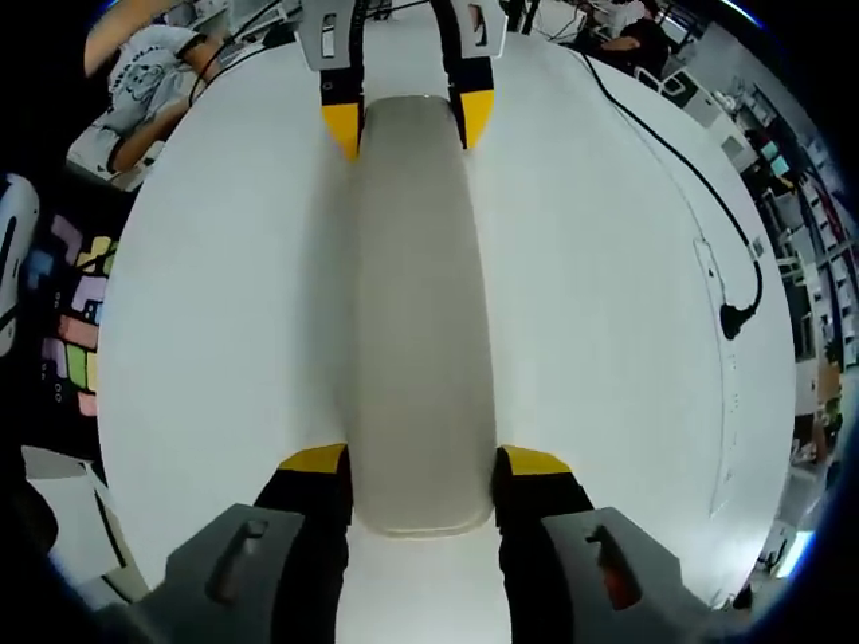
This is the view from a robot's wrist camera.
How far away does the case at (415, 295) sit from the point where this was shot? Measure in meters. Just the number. 0.102
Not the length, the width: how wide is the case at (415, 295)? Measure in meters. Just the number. 0.048
